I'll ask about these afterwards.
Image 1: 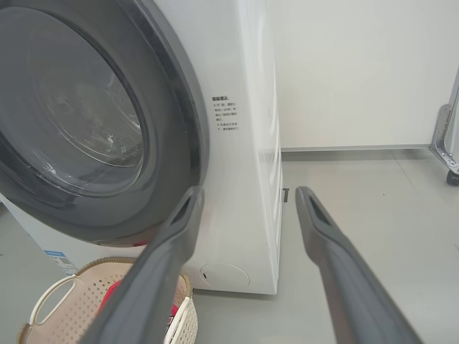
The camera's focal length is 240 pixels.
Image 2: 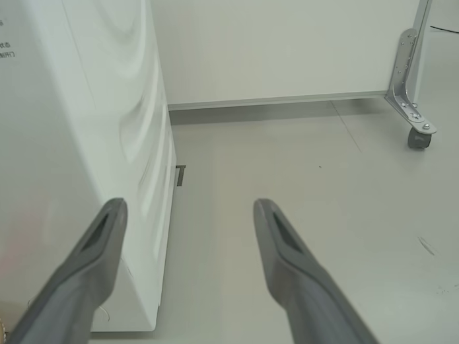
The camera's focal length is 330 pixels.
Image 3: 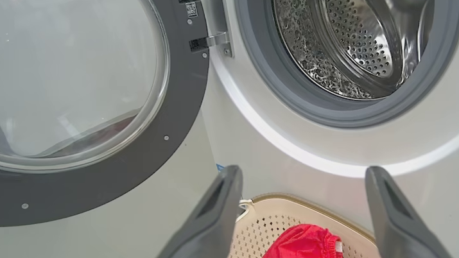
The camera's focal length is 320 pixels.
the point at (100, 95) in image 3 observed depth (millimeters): 413
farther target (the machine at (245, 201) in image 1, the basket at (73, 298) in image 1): basket
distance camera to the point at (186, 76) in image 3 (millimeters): 510
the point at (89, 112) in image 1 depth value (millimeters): 390
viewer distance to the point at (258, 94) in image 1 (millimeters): 307
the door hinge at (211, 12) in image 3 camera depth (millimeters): 517
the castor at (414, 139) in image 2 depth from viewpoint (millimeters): 795
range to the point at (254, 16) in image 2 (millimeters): 751
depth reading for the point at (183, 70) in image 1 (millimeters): 253
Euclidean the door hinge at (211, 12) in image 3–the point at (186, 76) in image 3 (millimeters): 105
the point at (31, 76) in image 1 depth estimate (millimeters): 371
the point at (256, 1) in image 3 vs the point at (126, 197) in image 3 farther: point at (126, 197) in image 3
